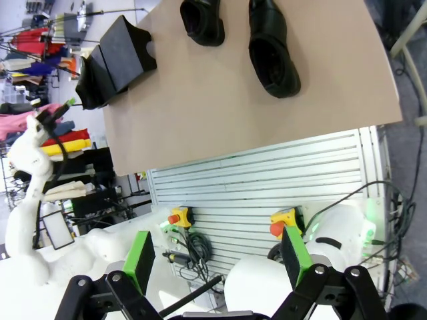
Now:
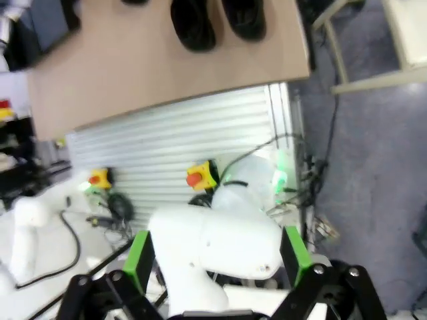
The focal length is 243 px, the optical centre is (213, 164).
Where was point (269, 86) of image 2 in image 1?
[359, 129]
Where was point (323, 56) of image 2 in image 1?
[405, 84]
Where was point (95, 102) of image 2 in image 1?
[176, 144]
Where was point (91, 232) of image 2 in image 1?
[166, 267]
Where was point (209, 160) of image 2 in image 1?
[294, 207]
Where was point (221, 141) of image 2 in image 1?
[308, 188]
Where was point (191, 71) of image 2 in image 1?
[277, 116]
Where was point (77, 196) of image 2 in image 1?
[155, 232]
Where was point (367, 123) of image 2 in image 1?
out of view
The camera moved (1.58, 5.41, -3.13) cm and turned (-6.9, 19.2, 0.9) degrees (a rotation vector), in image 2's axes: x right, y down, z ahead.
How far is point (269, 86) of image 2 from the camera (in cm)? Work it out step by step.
Same point in image 1: (359, 129)
Lens distortion: too large to triangulate
Depth by eye ≈ 63.9 cm
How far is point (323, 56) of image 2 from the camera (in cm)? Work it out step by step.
Same point in image 1: (405, 84)
Lens distortion: too large to triangulate
Depth by eye ≈ 115.9 cm
